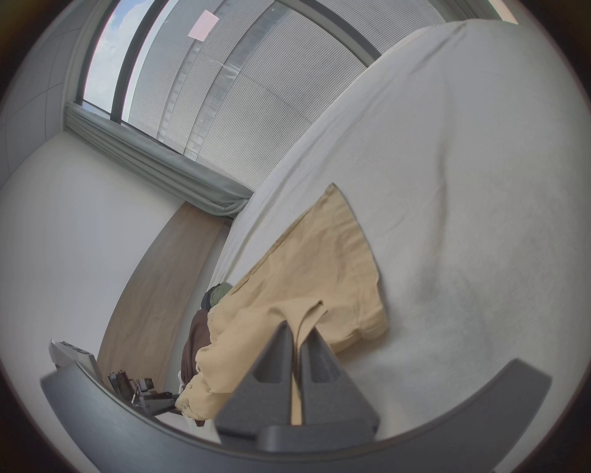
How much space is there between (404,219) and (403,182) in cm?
4.8

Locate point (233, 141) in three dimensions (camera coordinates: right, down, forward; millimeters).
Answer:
(-457, -702, 1032)

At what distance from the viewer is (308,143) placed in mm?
578

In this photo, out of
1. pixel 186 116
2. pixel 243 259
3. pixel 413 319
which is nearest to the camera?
pixel 413 319

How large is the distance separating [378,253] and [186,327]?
1058 mm

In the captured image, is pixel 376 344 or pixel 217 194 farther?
pixel 217 194

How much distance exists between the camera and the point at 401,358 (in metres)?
0.079

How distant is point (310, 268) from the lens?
0.191 metres

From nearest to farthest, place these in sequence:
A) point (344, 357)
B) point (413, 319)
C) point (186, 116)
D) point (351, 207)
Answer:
point (413, 319) → point (344, 357) → point (351, 207) → point (186, 116)

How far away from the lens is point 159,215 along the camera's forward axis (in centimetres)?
101.0

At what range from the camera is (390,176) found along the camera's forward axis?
0.164m

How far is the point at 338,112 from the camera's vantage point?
19.60 inches

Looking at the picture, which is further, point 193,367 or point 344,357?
point 193,367

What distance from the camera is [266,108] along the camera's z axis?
88.7 cm

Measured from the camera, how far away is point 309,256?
0.203m

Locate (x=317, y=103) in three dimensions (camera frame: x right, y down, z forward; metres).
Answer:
(0.149, -0.881, 0.865)

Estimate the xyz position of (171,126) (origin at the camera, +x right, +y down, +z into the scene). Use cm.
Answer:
(-96.0, -85.7, 88.2)

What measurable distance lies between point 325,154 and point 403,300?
370 millimetres

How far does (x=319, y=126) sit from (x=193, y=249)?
1.097 meters

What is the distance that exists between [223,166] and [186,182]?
1.047 feet

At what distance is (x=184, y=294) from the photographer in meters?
0.829

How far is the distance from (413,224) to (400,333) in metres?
0.089

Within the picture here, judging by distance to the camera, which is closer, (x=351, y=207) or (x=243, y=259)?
(x=351, y=207)
